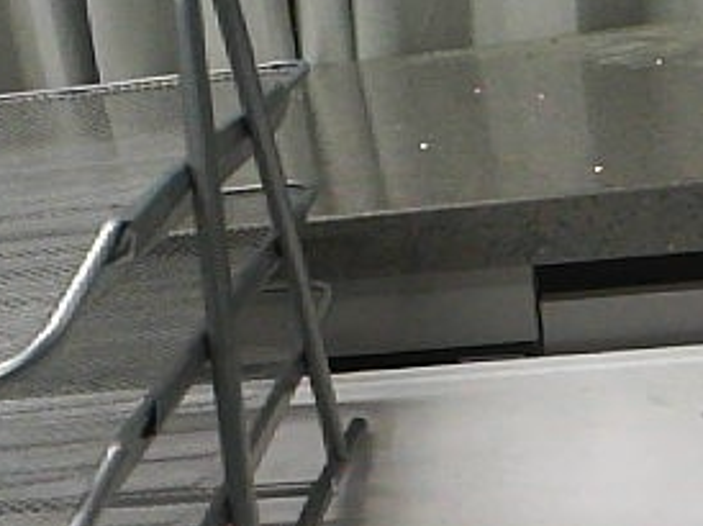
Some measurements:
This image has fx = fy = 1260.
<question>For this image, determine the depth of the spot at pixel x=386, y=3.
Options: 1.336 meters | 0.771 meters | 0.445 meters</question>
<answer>1.336 meters</answer>
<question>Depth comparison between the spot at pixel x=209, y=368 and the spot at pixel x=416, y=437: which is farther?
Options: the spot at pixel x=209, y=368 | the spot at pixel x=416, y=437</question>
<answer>the spot at pixel x=416, y=437</answer>
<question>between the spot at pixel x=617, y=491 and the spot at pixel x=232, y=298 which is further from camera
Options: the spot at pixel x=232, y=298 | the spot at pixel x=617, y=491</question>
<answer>the spot at pixel x=617, y=491</answer>
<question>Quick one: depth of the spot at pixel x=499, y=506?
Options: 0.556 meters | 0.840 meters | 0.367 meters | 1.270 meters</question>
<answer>0.556 meters</answer>
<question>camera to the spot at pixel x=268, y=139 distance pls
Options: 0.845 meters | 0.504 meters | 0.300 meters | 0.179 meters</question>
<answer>0.504 meters</answer>
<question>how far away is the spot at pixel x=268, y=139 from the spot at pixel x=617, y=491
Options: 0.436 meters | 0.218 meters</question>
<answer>0.218 meters</answer>
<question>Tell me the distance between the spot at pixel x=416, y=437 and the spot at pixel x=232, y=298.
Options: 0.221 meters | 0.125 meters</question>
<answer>0.221 meters</answer>
